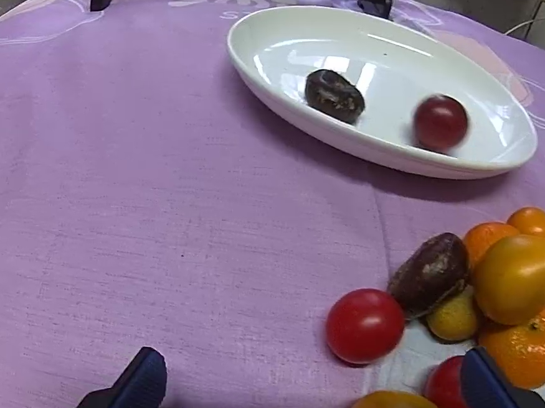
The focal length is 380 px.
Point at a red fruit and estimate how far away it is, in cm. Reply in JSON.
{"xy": [364, 326], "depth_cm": 14.0}
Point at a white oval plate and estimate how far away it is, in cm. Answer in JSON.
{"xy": [395, 64], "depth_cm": 33.6}
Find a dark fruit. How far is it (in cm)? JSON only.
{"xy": [440, 118], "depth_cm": 22.8}
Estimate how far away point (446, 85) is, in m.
0.335
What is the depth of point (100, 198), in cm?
17.3
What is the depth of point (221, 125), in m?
0.226
